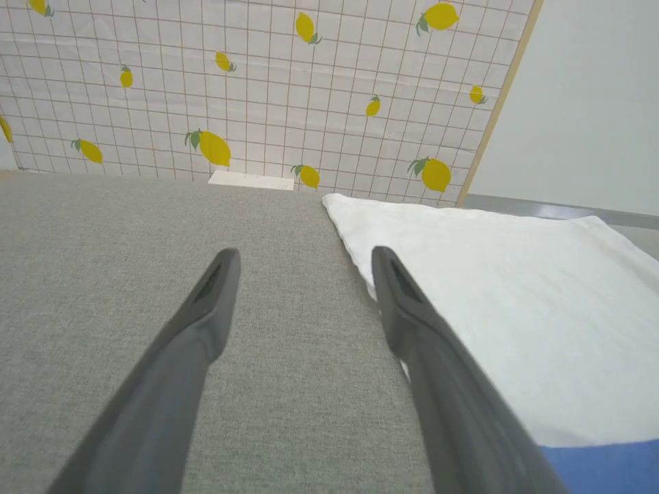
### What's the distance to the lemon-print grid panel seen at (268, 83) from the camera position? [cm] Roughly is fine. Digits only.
77

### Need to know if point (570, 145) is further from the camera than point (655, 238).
No

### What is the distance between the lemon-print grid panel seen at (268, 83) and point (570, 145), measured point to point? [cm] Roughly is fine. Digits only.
94

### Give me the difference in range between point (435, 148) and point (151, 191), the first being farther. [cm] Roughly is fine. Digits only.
53

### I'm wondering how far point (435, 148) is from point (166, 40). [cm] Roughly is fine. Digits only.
70

